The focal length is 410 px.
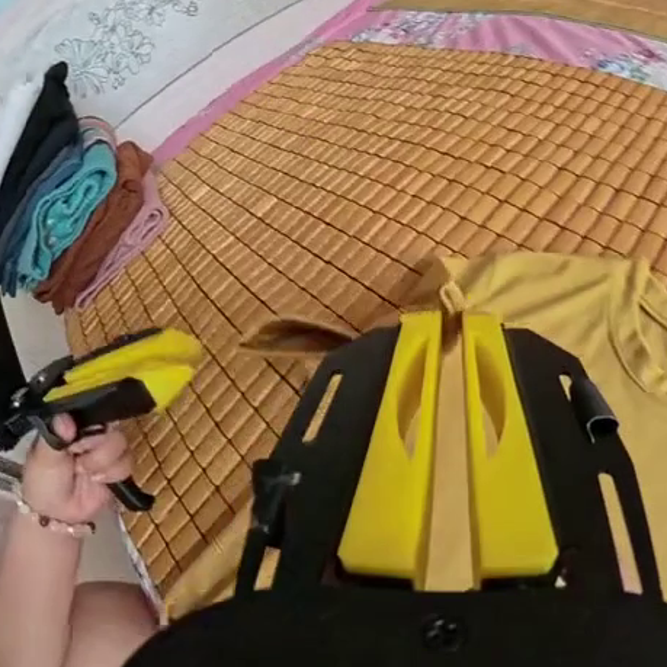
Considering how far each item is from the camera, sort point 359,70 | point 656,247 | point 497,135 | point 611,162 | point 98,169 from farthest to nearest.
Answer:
point 359,70
point 98,169
point 497,135
point 611,162
point 656,247

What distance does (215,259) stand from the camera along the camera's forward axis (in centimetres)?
53.4

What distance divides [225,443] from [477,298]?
0.266 meters

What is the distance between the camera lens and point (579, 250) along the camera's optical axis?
0.312m

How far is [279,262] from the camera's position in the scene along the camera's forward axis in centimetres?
47.7

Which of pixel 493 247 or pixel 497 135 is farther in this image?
pixel 497 135

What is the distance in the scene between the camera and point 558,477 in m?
0.064

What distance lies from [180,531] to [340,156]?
0.486 metres

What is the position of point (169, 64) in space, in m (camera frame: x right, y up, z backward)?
(-0.431, 0.617, -0.842)

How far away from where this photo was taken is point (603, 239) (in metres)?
0.305

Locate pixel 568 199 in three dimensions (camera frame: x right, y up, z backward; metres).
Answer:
(0.226, 0.134, -0.342)

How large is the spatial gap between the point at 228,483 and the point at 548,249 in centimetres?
35.8

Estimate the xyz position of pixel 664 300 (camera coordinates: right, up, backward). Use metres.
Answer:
(0.259, 0.025, -0.250)

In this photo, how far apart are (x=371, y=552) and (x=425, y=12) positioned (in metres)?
1.074

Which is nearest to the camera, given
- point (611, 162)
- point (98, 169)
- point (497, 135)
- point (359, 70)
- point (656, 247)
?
point (656, 247)

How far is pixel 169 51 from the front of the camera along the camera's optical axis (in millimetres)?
825

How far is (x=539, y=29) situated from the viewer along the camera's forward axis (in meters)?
0.547

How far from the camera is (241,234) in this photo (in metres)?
0.540

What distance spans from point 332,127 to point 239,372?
41.2 centimetres

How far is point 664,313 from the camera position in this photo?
245 mm

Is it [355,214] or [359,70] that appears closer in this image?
[355,214]

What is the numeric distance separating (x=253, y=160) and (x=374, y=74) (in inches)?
10.55
